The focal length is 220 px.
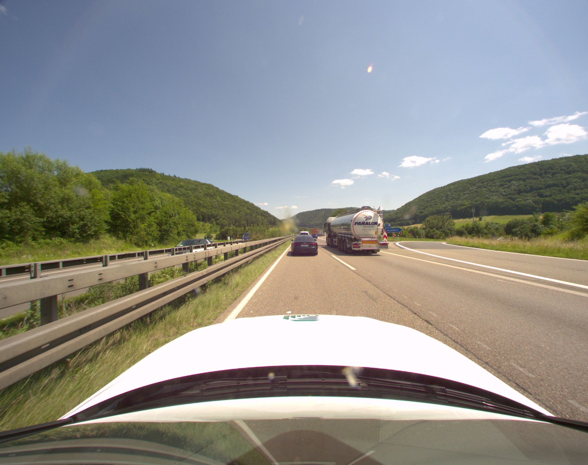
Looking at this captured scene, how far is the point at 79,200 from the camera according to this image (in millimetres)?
25740

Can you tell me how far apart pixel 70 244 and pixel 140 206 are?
11393 mm

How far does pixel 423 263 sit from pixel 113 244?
119ft

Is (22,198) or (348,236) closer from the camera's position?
(348,236)

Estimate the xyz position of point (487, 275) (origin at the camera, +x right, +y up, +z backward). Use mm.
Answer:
(6291, -1467, -7311)

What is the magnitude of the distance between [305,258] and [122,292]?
10.1 meters

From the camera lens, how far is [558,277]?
689cm

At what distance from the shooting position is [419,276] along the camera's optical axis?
7.35m

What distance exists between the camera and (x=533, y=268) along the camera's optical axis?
28.1 ft

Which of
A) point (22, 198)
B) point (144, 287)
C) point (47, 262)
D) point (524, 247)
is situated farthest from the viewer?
point (22, 198)

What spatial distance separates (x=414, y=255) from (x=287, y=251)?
30.9 feet

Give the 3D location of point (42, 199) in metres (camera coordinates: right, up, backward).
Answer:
(-25.40, 3.08, -21.89)

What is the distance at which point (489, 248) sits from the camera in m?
19.6

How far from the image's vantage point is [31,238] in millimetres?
20765

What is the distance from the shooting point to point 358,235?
1493 centimetres

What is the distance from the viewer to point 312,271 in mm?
8834

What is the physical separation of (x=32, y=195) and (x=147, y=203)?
1797 centimetres

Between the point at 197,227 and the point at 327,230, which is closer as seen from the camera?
the point at 327,230

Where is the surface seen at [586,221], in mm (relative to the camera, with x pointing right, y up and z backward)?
(30256, 1046, -23078)

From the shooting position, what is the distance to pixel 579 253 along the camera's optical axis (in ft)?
39.8

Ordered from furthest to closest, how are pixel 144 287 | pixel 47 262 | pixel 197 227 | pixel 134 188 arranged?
1. pixel 197 227
2. pixel 134 188
3. pixel 47 262
4. pixel 144 287

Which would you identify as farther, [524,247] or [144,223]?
[144,223]

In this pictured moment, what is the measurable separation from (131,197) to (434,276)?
39288 mm
